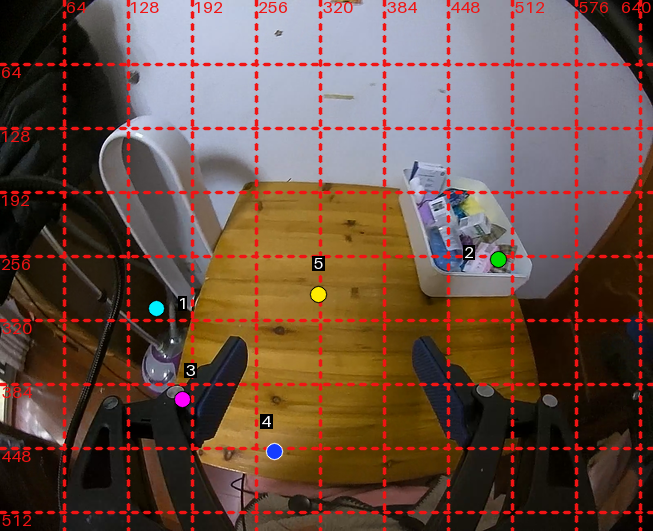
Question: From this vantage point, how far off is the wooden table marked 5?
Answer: 0.445 metres

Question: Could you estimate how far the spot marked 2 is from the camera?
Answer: 0.408 metres

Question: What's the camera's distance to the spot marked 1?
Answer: 0.922 metres

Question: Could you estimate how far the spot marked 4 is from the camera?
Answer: 0.289 metres

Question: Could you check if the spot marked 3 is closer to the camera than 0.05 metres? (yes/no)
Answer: no

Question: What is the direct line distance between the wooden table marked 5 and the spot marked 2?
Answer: 0.361 metres

